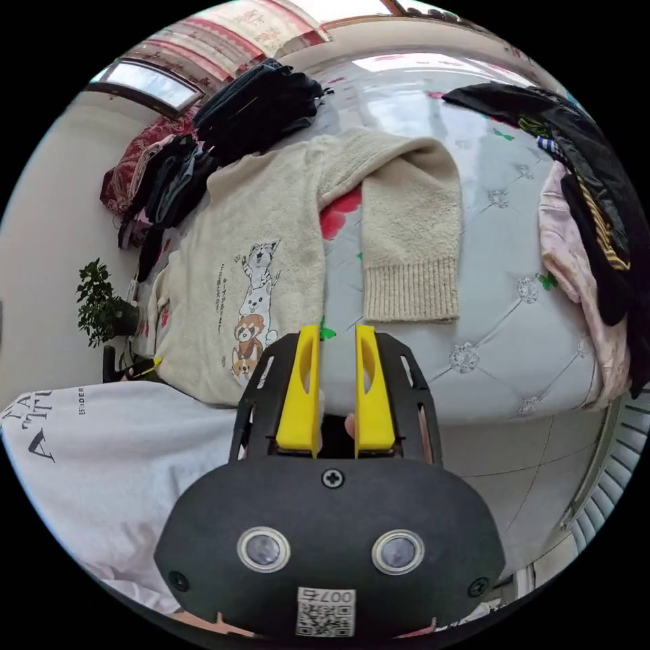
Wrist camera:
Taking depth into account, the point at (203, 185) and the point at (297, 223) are 87 cm apart.
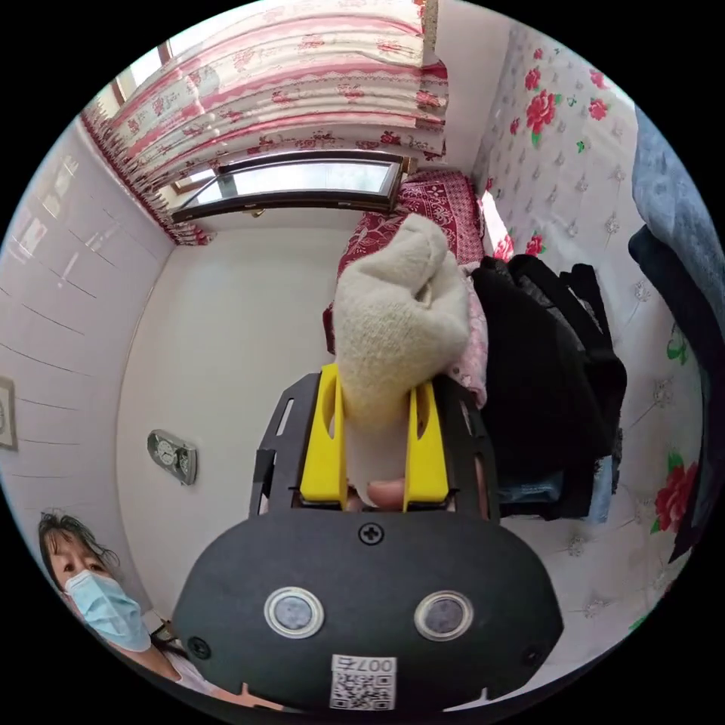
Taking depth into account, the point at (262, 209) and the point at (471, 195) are 126 cm apart.
